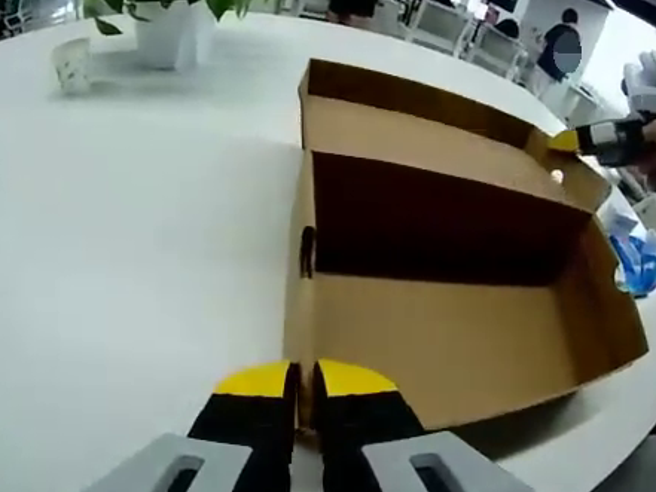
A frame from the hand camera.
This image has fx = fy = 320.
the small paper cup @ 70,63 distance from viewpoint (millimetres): 294
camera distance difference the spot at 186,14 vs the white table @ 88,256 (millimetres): 140
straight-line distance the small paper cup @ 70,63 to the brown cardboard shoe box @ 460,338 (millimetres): 602
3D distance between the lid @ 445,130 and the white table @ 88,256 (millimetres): 357
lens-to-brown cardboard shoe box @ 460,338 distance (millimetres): 214
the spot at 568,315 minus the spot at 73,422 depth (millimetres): 111
